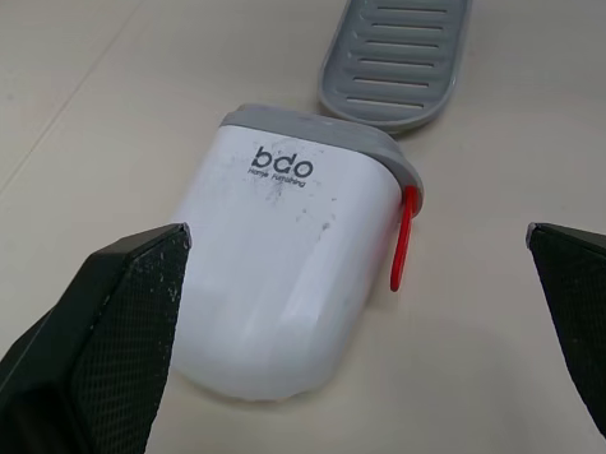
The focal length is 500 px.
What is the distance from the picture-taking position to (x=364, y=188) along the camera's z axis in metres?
0.146

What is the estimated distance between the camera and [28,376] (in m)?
0.059

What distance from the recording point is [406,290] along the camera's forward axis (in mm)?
157

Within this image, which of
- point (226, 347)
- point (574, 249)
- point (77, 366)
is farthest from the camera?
point (226, 347)

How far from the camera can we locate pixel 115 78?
25.7cm

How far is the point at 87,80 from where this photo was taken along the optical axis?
261mm

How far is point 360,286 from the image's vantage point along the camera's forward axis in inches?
5.62

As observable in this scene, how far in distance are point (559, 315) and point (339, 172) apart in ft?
0.246

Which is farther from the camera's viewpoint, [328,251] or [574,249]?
[328,251]

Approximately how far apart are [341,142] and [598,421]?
0.101 meters

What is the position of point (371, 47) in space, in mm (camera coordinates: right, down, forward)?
(30, -79, 216)

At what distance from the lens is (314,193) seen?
0.481ft

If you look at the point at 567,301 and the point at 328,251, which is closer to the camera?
the point at 567,301

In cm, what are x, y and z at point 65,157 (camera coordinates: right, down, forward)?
(-10.9, -3.2, 23.1)

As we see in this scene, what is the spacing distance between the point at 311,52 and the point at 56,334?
0.636 ft

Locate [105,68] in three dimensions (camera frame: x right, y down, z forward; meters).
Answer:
(-0.105, -0.084, 0.264)

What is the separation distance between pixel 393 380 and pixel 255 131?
8.8 cm

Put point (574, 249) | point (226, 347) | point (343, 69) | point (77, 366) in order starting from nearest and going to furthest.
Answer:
point (77, 366), point (574, 249), point (226, 347), point (343, 69)

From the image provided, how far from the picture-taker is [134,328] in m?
0.075

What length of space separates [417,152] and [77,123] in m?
0.166

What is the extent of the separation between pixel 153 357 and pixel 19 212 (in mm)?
170

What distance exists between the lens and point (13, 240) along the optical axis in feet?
0.687
